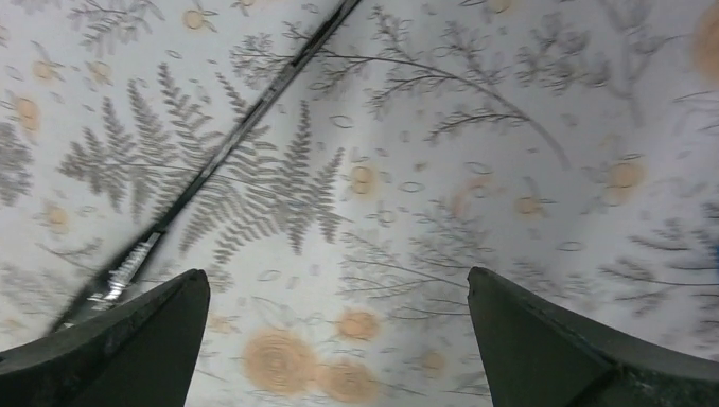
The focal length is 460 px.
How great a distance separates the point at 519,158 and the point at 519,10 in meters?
0.06

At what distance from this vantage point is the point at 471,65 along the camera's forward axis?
0.20 meters

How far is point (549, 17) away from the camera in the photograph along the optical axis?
0.19 m

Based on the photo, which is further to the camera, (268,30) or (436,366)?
(436,366)

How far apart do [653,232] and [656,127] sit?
48 mm

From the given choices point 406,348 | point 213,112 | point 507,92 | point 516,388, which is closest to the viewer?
point 516,388

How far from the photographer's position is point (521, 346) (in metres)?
0.11

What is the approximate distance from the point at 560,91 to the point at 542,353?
0.457 feet

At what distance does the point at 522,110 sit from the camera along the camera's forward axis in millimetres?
204

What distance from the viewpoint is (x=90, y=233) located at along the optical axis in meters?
0.25

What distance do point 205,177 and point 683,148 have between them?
0.22 m

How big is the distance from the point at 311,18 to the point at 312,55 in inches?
0.61

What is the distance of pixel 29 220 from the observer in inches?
10.09

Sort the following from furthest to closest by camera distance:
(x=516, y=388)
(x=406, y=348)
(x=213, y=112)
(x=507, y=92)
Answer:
(x=406, y=348) > (x=213, y=112) > (x=507, y=92) > (x=516, y=388)

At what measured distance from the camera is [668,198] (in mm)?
206

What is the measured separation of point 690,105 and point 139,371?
223 millimetres

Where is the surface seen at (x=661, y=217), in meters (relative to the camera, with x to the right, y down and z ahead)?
(0.135, 0.007, 0.209)

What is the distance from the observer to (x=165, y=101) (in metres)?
0.22

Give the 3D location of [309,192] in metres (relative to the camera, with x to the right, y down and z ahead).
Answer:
(-0.025, -0.005, 0.228)

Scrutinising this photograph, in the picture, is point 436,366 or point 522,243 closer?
point 522,243

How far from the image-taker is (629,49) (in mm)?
192

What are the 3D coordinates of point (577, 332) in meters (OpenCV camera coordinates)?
(0.043, 0.025, 0.090)
